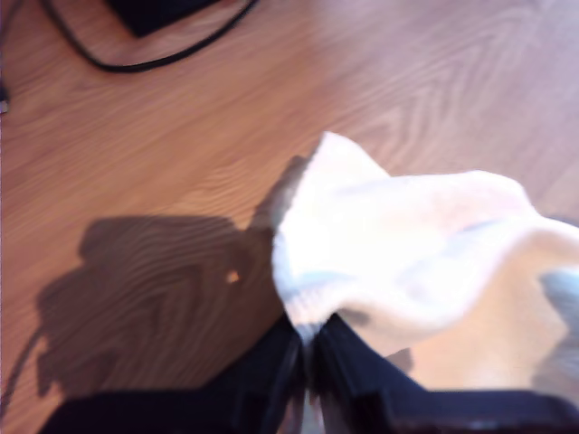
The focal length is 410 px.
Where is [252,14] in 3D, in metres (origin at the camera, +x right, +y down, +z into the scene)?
(-0.033, -0.160, 0.315)

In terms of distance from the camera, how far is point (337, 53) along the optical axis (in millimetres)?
312

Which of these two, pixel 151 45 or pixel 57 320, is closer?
pixel 57 320

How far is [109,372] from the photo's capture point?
0.700 feet

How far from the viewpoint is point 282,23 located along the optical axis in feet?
1.037

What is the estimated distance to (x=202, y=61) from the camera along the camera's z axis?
293mm

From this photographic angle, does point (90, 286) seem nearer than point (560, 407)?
No

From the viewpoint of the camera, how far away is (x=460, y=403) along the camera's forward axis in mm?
55

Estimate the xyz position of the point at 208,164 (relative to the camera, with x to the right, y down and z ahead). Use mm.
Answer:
(-56, -38, 265)

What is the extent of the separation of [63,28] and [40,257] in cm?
16.8

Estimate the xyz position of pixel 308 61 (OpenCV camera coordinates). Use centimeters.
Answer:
(0.9, -11.9, 30.5)

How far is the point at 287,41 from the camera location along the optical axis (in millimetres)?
310

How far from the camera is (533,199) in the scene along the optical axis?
285mm

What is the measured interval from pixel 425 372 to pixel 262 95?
207 millimetres

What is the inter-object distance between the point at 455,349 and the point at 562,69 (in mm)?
257

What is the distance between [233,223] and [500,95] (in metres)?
0.228

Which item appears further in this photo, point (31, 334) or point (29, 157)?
point (29, 157)

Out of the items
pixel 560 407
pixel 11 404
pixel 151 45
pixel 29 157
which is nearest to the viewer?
pixel 560 407

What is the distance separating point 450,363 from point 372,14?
0.268 metres

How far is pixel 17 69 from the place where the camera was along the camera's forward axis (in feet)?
0.896

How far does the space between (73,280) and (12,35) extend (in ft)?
0.611

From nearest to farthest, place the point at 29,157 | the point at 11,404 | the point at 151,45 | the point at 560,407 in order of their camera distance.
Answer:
1. the point at 560,407
2. the point at 11,404
3. the point at 29,157
4. the point at 151,45

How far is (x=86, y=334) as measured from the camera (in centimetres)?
21.9
